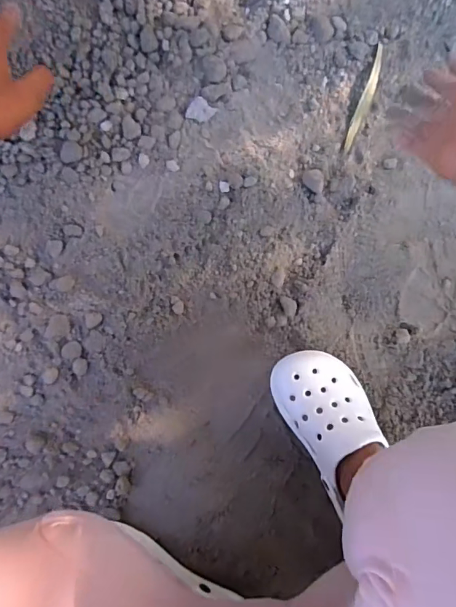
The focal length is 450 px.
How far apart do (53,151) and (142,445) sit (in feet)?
1.261

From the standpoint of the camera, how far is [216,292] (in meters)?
0.589

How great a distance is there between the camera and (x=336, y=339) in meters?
0.589

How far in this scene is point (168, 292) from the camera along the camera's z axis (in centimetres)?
59.2

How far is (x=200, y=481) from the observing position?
22.20 inches

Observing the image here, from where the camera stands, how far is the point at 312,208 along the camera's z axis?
1.991 ft

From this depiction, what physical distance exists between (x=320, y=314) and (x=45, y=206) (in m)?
0.377

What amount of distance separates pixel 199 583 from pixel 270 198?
483mm

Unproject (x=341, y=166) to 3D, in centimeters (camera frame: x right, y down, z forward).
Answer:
(16.1, -19.4, 61.5)

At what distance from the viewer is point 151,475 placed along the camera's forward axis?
1.860 feet

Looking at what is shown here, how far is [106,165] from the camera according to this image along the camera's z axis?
58.3cm

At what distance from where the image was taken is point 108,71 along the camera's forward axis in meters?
0.566

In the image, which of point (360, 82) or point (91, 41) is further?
point (360, 82)

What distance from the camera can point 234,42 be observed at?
1.964 ft

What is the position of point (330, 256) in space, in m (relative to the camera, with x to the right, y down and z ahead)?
(0.142, -0.065, 0.604)

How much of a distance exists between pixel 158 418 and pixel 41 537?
13.56 inches

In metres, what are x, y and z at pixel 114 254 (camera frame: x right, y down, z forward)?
(-0.145, -0.063, 0.589)

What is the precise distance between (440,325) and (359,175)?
0.782 feet

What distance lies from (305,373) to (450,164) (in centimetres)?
27.7
